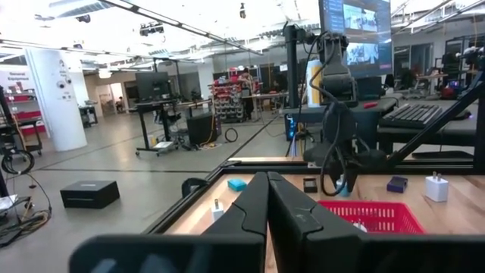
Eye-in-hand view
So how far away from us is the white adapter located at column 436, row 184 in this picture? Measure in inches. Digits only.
20.6

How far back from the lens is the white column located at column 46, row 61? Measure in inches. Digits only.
173.1

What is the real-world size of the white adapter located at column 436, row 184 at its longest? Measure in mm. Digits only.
58

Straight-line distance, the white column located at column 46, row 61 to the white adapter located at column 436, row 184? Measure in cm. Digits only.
577.1

